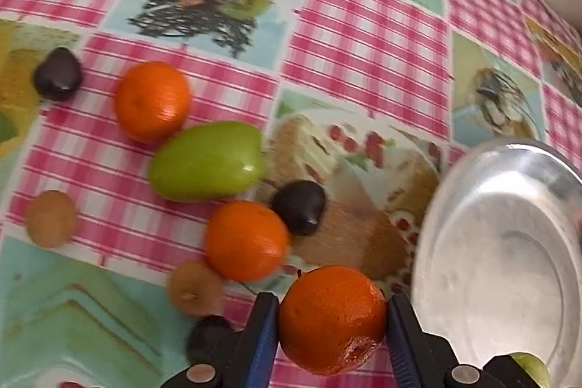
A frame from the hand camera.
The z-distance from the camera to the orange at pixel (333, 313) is 107 mm.
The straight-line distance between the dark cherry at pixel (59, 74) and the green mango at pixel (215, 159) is 103 mm.
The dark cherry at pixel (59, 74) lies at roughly 149 mm from the camera.
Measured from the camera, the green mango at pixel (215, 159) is 157 mm away.
